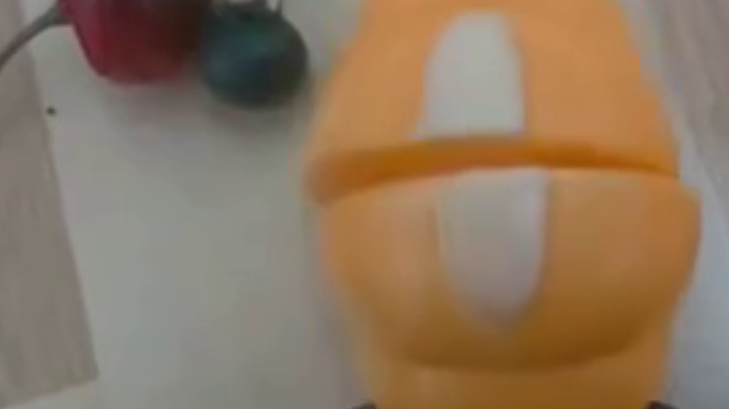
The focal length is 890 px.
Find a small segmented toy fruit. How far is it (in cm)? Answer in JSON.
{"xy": [502, 231], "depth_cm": 8.0}
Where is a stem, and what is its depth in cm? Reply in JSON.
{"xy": [17, 50], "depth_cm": 12.2}
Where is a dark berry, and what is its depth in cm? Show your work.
Location: (253, 55)
Endpoints: (235, 4), (269, 106)
Size in pixels = √((269 − 235)² + (106 − 4)²) = 108 px
Actual size ≈ 1.3 cm
Depth = focal length × actual size ÷ size in pixels = 890 × 1.3 ÷ 108 = 10.7 cm
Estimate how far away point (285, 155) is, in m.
0.113
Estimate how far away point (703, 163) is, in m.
0.105
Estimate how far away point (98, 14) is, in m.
0.104
